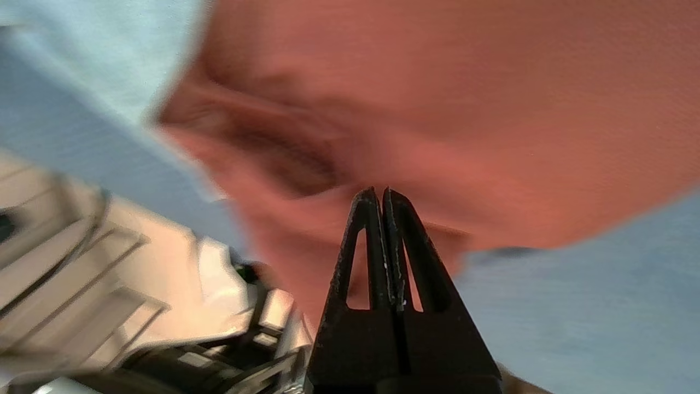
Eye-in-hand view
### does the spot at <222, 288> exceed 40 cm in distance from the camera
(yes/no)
Yes

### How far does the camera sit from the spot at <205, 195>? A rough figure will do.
23 cm

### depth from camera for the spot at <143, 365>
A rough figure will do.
47 cm

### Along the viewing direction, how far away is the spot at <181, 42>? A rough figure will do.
19 cm

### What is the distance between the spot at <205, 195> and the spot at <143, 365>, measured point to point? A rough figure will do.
38 cm

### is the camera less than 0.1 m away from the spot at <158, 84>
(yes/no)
No

